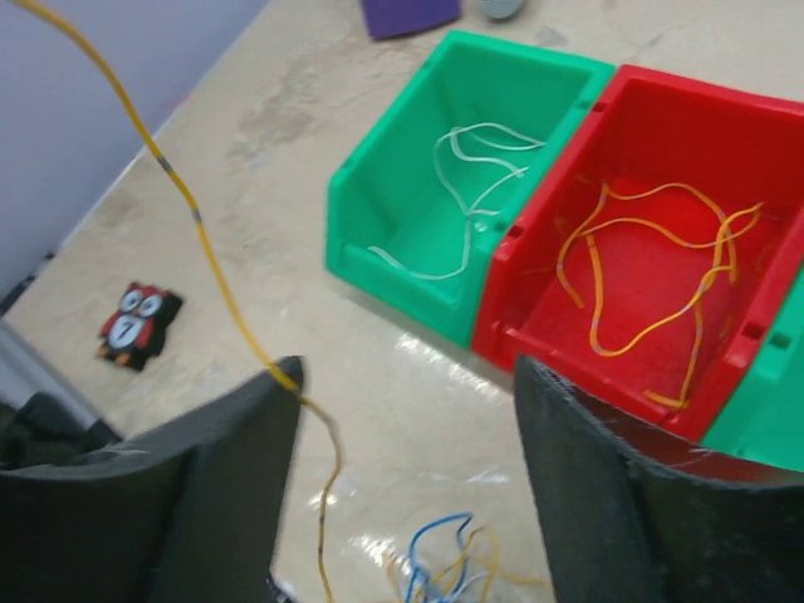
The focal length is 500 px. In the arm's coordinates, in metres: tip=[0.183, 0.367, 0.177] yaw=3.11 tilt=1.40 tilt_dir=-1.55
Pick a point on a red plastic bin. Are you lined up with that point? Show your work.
Red plastic bin: pixel (660, 128)
Where the gripper would land, going straight down: (498, 471)
Gap right in the picture ≈ 0.119 m
Gap up in the picture ≈ 0.172 m
Picture right, in the arm's axes = (cos(yaw), sin(yaw)) = (cos(3.11), sin(3.11)) = (-1.000, 0.032)
Picture up, in the arm's axes = (-sin(yaw), cos(yaw)) = (-0.032, -1.000)
Move = gap right × picture right + gap up × picture up = 0.119 × (-1.000, 0.032) + 0.172 × (-0.032, -1.000) = (-0.125, -0.168) m
Goal = tip + move = (0.183, 0.367) + (-0.125, -0.168) = (0.058, 0.199) m
Distance to move = √((-0.125)² + (-0.168)²) = 0.209 m
Lined up (within 0.02 m)? 0.209 ≥ 0.02, so no
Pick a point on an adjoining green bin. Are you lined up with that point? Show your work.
Adjoining green bin: pixel (400, 233)
Where the gripper would land, going straight down: (498, 471)
Gap right in the picture ≈ -0.055 m
Gap up in the picture ≈ 0.170 m
Picture right, in the arm's axes = (cos(yaw), sin(yaw)) = (cos(3.11), sin(3.11)) = (-1.000, 0.032)
Picture up, in the arm's axes = (-sin(yaw), cos(yaw)) = (-0.032, -1.000)
Move = gap right × picture right + gap up × picture up = -0.055 × (-1.000, 0.032) + 0.170 × (-0.032, -1.000) = (0.050, -0.172) m
Goal = tip + move = (0.183, 0.367) + (0.050, -0.172) = (0.233, 0.195) m
Distance to move = √(0.050² + (-0.172)²) = 0.179 m
Lined up (within 0.02 m)? 0.179 ≥ 0.02, so no
